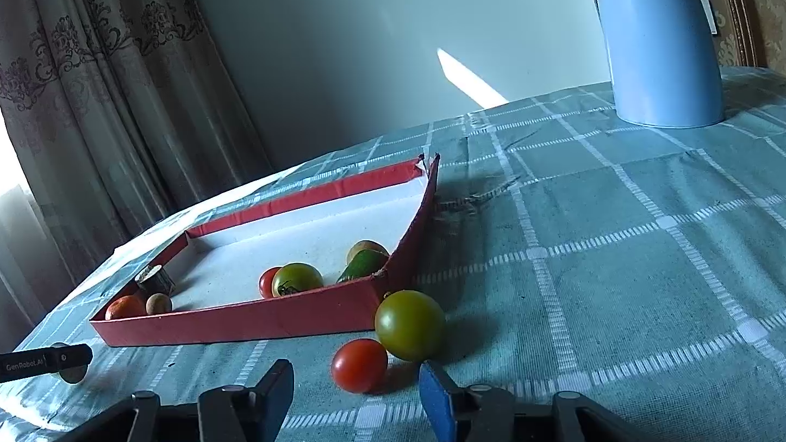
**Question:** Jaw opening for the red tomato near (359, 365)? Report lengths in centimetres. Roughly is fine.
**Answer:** Something like 3 centimetres.

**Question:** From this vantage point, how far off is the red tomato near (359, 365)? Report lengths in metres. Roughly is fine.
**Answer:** Roughly 0.18 metres from the viewpoint.

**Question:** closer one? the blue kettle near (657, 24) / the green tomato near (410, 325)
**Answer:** The green tomato sits closer.

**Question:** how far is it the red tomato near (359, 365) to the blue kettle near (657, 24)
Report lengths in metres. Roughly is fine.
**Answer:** Straight line: 0.43 metres.

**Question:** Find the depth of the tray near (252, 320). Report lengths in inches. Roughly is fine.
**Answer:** Approximately 10 inches.

